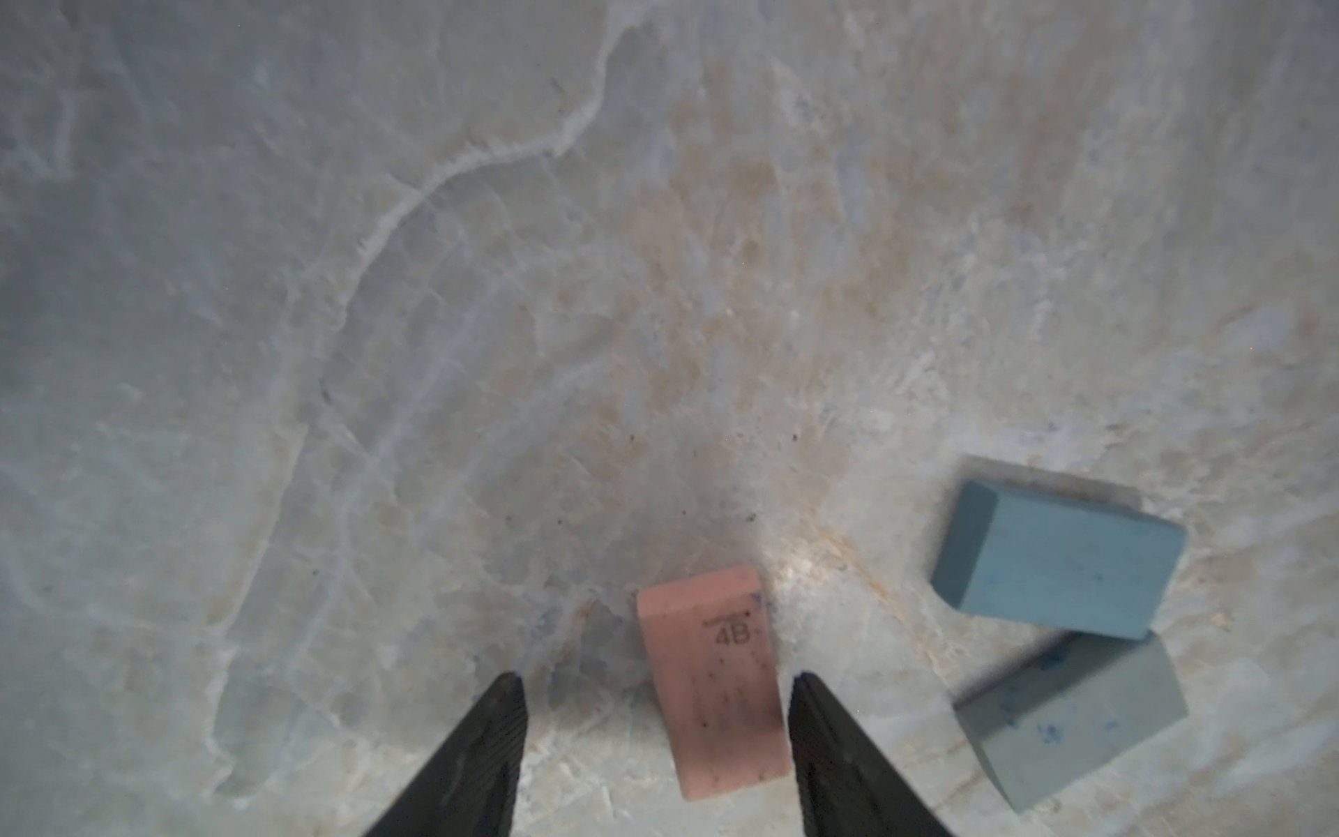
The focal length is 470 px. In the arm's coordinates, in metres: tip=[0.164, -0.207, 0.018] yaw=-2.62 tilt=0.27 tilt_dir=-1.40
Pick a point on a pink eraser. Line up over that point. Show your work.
Pink eraser: pixel (704, 617)
Where the gripper would land: (661, 690)
Gap right in the picture ≈ 0.008 m
Gap up in the picture ≈ 0.016 m
Picture right, in the arm's axes = (cos(yaw), sin(yaw)) = (cos(-2.62), sin(-2.62)) = (-0.867, -0.498)
Picture up, in the arm's axes = (-sin(yaw), cos(yaw)) = (0.498, -0.867)
Move = gap right × picture right + gap up × picture up = 0.008 × (-0.867, -0.498) + 0.016 × (0.498, -0.867) = (0.001, -0.018) m
Target = tip + move = (0.164, -0.207) + (0.001, -0.018) = (0.165, -0.225) m
Length of the move = √(0.001² + (-0.018)²) = 0.018 m
Already lined up (within 0.02 m)? 0.018 < 0.02, so yes
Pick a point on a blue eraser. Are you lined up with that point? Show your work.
Blue eraser: pixel (1043, 559)
Where the gripper would land: (661, 690)
Gap right in the picture ≈ 0.075 m
Gap up in the picture ≈ 0.025 m
Picture right, in the arm's axes = (cos(yaw), sin(yaw)) = (cos(-2.62), sin(-2.62)) = (-0.867, -0.498)
Picture up, in the arm's axes = (-sin(yaw), cos(yaw)) = (0.498, -0.867)
Move = gap right × picture right + gap up × picture up = 0.075 × (-0.867, -0.498) + 0.025 × (0.498, -0.867) = (-0.053, -0.059) m
Target = tip + move = (0.164, -0.207) + (-0.053, -0.059) = (0.111, -0.266) m
Length of the move = √((-0.053)² + (-0.059)²) = 0.079 m
Lined up (within 0.02 m)? 0.079 ≥ 0.02, so no
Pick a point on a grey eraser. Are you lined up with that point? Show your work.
Grey eraser: pixel (1057, 719)
Where the gripper would land: (661, 690)
Gap right in the picture ≈ 0.087 m
Gap up in the picture ≈ -0.012 m
Picture right, in the arm's axes = (cos(yaw), sin(yaw)) = (cos(-2.62), sin(-2.62)) = (-0.867, -0.498)
Picture up, in the arm's axes = (-sin(yaw), cos(yaw)) = (0.498, -0.867)
Move = gap right × picture right + gap up × picture up = 0.087 × (-0.867, -0.498) + (-0.012) × (0.498, -0.867) = (-0.081, -0.033) m
Target = tip + move = (0.164, -0.207) + (-0.081, -0.033) = (0.083, -0.240) m
Length of the move = √((-0.081)² + (-0.033)²) = 0.087 m
Lined up (within 0.02 m)? 0.087 ≥ 0.02, so no
